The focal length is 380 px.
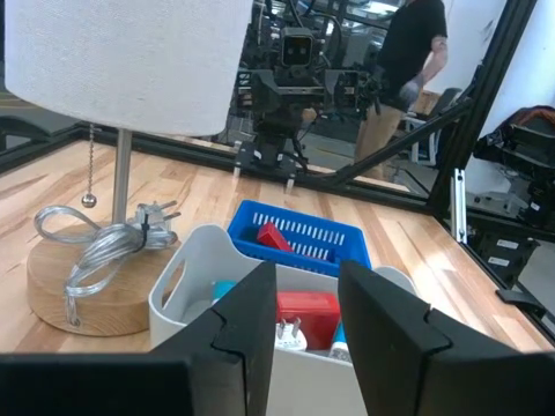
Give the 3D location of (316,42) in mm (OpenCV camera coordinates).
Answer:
(56, -241, 545)

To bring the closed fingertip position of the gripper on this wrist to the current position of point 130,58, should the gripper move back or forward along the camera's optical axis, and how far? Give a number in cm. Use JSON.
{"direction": "forward", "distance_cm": 10.7}

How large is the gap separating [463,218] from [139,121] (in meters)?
0.657

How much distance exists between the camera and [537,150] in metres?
0.754

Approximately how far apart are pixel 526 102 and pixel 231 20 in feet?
14.245

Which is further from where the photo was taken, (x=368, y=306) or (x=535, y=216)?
(x=535, y=216)

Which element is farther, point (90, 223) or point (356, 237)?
point (356, 237)

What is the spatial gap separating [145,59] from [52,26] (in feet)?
0.172

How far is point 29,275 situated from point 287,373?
228 mm

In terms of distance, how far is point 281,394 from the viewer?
0.781 ft

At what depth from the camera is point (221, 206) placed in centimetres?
59.6

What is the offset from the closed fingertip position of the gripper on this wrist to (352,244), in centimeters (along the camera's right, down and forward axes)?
(8.3, 2.6, 36.0)

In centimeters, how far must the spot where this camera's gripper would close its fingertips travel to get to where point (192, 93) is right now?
17.5

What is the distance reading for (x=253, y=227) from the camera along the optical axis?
1.564 ft

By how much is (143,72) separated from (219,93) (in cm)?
5.8

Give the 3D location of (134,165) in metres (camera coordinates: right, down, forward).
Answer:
(-0.256, -0.075, 0.670)

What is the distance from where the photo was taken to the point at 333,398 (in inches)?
9.32

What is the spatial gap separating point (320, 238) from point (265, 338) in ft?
1.343

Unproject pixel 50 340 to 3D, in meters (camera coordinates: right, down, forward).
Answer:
(-0.176, 0.102, 0.286)

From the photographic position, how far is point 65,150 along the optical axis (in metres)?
0.656

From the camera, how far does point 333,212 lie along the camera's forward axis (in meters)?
0.680

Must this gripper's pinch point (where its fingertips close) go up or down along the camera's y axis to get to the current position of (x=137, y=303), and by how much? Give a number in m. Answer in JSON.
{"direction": "down", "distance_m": 0.057}

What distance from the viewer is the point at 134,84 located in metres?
0.221

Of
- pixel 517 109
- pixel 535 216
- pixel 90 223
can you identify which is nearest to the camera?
pixel 90 223

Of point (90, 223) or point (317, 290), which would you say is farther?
point (317, 290)

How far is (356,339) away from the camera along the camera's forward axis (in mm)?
89

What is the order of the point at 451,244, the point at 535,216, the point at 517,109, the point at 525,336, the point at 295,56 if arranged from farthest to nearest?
the point at 517,109 > the point at 535,216 > the point at 451,244 > the point at 295,56 > the point at 525,336
